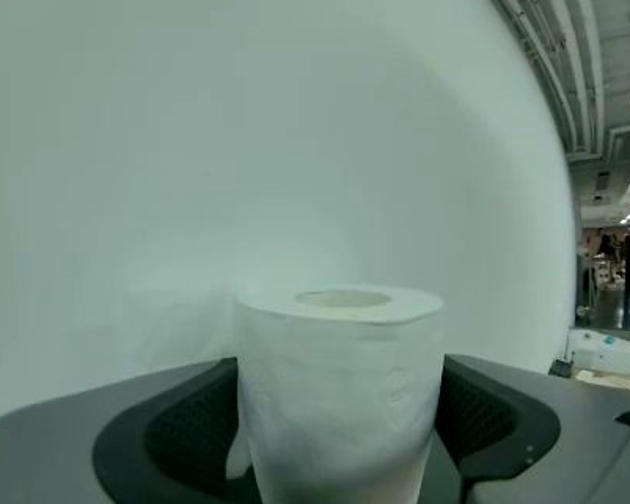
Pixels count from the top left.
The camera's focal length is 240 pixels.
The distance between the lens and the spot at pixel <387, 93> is 0.170 m.
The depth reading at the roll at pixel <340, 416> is 0.067 m.
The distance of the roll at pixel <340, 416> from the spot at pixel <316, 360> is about 0.022 m.
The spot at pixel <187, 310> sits 0.100 m from the camera.
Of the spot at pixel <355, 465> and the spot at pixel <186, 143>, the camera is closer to the spot at pixel <355, 465>.
